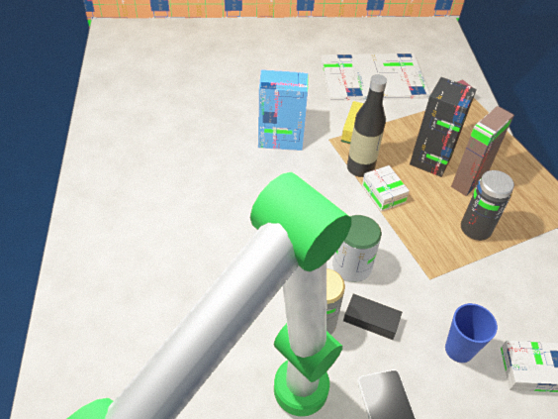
Looking at this photo, is the surface at (299, 376) farther from the camera than the bottle located at (368, 130)?
Options: Yes | No
-> No
Report the depth value at the box located at (481, 150).
Options: 112.3 cm | 164.2 cm | 76.8 cm
-> 112.3 cm
Need depth of the surface at (348, 71) from the camera.
Options: 77.3 cm | 41.2 cm | 145.2 cm
-> 145.2 cm
Are the camera and the can located at (358, 250) separated by more than 50 cm?
Options: No | Yes
-> Yes
Which of the surface at (342, 342) and the surface at (356, 106) is at the greater distance from the camera?
Options: the surface at (342, 342) | the surface at (356, 106)
-> the surface at (356, 106)
Along the camera's depth axis, how much farther is the surface at (358, 76) than the surface at (281, 313)?
Options: 41.1 cm | 20.6 cm | 10.3 cm | 5.2 cm
-> 41.1 cm
Length of the straight line joining the box located at (481, 150) and the can located at (358, 250)?
Options: 33.3 cm | 62.5 cm
-> 33.3 cm
